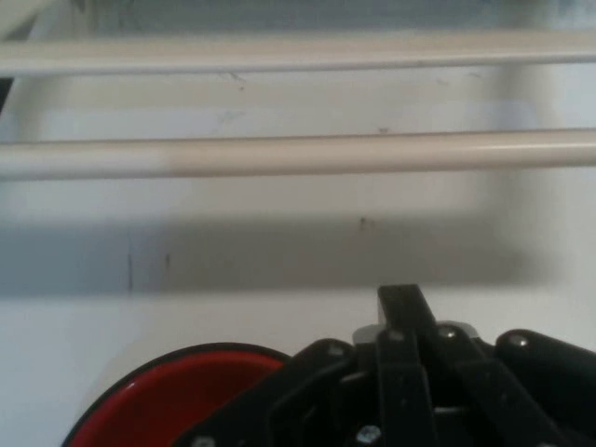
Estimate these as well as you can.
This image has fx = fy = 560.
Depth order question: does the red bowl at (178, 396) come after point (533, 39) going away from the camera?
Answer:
Yes
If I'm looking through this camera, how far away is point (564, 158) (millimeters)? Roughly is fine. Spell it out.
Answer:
Two hundred seventy millimetres
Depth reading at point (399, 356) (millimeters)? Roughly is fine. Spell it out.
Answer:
One hundred twenty-four millimetres
